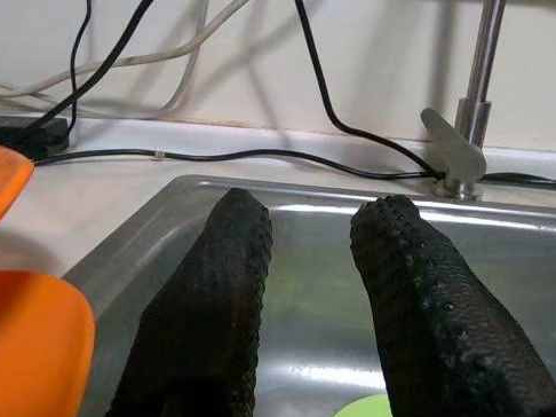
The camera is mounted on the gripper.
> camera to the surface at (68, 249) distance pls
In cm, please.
29 cm
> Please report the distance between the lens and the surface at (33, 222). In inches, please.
13 in
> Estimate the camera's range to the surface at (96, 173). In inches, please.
17 in
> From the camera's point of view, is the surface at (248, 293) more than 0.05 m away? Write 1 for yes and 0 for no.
1
